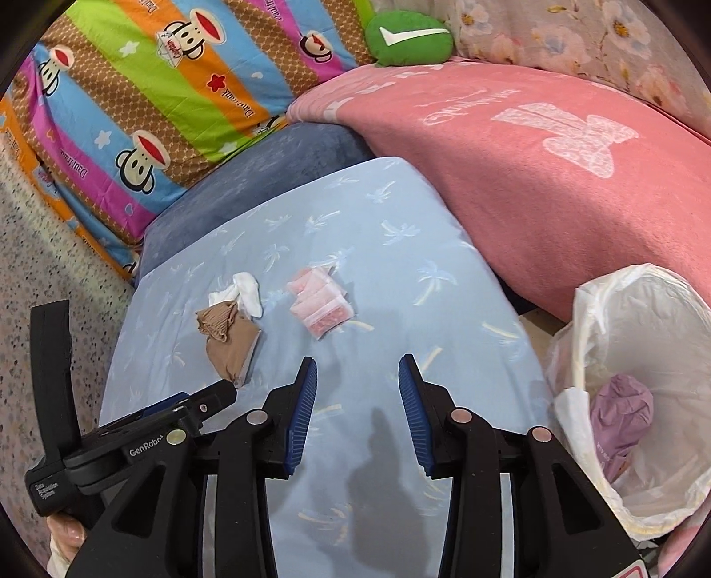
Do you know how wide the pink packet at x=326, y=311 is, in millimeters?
50 millimeters
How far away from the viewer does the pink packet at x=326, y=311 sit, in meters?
0.251 meters
